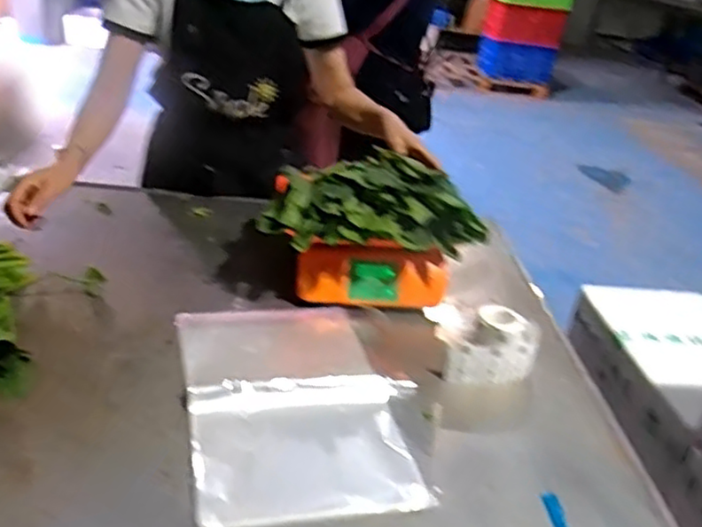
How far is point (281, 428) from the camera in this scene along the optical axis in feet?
2.56

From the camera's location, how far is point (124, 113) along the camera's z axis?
4.195ft

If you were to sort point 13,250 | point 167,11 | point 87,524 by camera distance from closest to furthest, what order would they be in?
point 87,524 → point 13,250 → point 167,11

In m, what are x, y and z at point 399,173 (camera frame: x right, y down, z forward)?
(0.076, -0.141, 1.050)

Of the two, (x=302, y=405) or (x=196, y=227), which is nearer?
(x=302, y=405)

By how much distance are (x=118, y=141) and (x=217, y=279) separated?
0.42 meters

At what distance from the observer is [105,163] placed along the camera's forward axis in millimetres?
1319

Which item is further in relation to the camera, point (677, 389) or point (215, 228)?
point (215, 228)

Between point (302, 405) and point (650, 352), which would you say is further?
point (650, 352)

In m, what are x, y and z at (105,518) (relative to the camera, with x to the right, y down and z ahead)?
(-0.237, 0.247, 0.650)

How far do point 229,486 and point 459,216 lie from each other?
1.696ft

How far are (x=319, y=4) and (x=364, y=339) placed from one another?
2.154 feet

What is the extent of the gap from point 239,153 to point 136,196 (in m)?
0.22

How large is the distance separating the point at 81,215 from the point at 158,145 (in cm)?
21.5

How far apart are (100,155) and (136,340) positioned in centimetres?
53.7

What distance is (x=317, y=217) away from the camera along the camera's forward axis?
0.95 metres

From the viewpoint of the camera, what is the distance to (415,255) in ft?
3.47

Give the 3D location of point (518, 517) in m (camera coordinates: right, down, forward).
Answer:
(0.180, 0.272, 0.719)

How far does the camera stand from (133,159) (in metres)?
1.35

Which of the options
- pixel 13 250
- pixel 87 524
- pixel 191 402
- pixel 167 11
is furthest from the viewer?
pixel 167 11

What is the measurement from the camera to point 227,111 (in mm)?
1247

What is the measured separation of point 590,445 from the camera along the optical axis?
0.85 m

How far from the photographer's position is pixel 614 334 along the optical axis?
1.26 m
